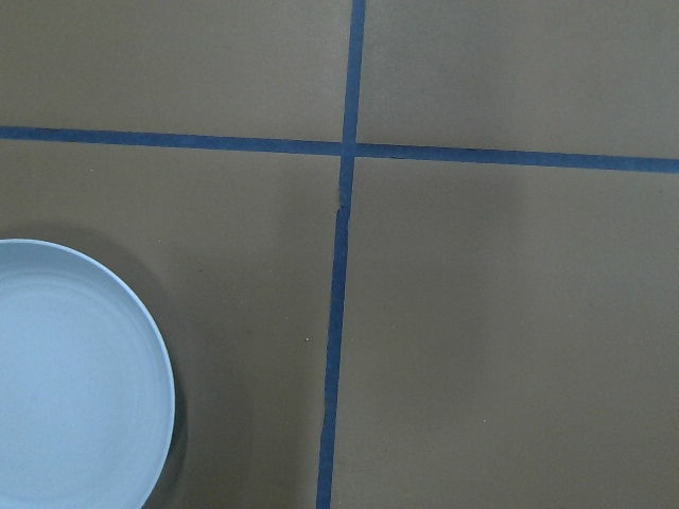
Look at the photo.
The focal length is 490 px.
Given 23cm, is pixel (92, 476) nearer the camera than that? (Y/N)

N

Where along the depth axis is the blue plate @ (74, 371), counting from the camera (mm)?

363mm

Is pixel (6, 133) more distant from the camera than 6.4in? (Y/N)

Y

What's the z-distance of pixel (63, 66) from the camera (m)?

0.381m

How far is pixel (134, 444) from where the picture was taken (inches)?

13.9in

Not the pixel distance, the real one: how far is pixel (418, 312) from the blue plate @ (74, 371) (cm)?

25.7cm

